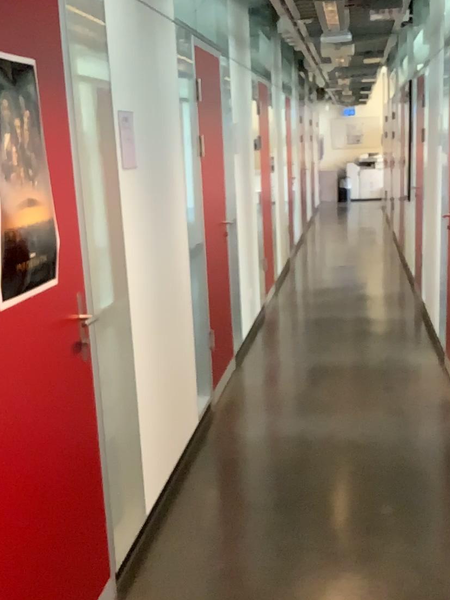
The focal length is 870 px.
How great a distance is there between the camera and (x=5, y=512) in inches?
86.2

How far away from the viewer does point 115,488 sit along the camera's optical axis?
10.3ft

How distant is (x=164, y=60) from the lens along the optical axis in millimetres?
4184

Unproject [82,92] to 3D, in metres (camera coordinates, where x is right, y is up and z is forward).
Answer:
(-0.50, 0.74, 3.20)

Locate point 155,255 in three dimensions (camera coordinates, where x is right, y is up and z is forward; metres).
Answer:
(-0.31, 0.20, 4.05)

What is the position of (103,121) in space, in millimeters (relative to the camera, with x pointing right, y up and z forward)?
(-452, 663, 3334)

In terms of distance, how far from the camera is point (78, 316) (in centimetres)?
297

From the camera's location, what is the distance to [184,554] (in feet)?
11.2

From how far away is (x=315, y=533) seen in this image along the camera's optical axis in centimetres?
353

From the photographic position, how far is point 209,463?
172 inches

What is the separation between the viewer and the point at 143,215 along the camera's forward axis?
12.7 feet

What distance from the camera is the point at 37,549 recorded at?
240 cm

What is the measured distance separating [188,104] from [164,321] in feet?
4.33
